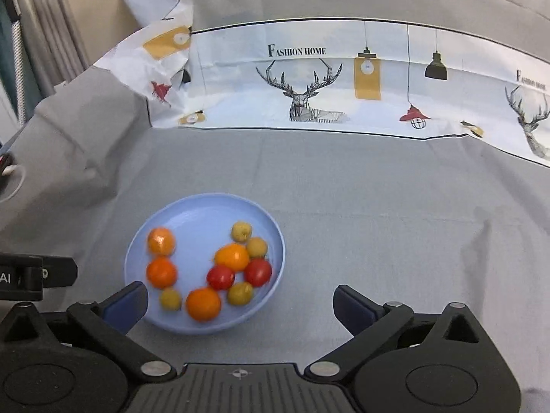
**In this gripper camera view, is the red tomato at (x=257, y=273) too wide to fit between fingers that open to 0.061 meters? Return a boolean.**
false

**Using the wrist camera's axes, express the position of the blue plate at (x=202, y=221) relative to the red tomato at (x=257, y=273) as left/right, up/down and forward/back distances. Answer in m. Round it. Positive means left and down and forward.**
+0.07, -0.06, +0.08

